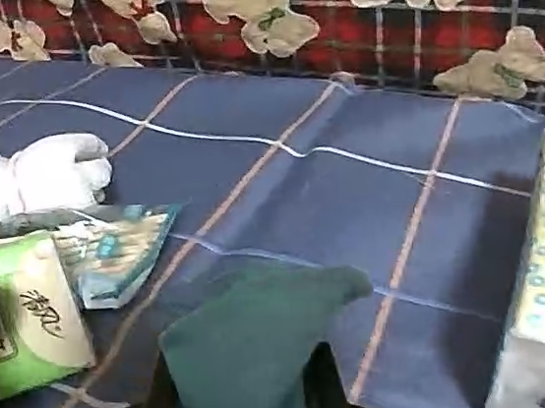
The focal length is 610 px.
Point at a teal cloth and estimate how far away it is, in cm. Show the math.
Location: (234, 355)
Opposite edges: (161, 335), (302, 395)
Apparent size = √((302 − 161)² + (395 − 335)²) = 153 px
True size ≈ 2.6 cm
Depth = focal length × true size ÷ apparent size = 610 × 2.6 ÷ 153 = 10.4 cm
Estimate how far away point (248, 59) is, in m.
0.411
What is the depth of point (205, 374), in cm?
9.5
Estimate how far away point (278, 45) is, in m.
0.394
